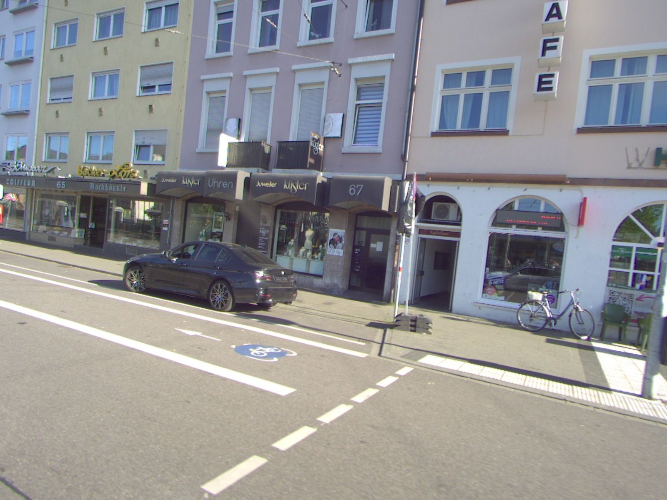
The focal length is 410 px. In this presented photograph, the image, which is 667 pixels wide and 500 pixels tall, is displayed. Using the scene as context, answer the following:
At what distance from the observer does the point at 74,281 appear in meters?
11.4

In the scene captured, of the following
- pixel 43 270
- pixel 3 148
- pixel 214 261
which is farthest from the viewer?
pixel 3 148

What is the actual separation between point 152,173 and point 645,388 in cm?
1827

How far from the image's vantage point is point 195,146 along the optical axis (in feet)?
56.0

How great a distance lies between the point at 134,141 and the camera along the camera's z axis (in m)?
18.9

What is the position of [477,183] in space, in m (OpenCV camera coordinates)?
(4.12, -1.84, 11.73)

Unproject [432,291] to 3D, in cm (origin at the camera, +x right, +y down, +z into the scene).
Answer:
(375, 150, 1542)

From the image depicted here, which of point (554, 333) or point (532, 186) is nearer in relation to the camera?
point (554, 333)

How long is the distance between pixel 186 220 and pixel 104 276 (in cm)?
471

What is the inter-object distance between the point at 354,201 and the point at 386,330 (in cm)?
446

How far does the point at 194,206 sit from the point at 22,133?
1299 centimetres

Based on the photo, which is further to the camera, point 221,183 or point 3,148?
point 3,148

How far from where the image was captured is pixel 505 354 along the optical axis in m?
7.44

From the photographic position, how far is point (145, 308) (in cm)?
845

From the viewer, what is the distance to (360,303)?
1254 centimetres

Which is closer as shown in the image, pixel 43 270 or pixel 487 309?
pixel 487 309

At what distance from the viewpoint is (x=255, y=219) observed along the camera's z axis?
51.5 ft

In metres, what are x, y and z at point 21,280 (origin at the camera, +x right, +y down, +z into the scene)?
(-7.75, 0.73, 10.38)

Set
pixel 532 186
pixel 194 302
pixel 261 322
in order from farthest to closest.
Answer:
pixel 532 186, pixel 194 302, pixel 261 322

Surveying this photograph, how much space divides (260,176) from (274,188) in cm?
75

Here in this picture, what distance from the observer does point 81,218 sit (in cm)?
2081

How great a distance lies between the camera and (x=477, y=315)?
11621 millimetres

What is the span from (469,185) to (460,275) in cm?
252
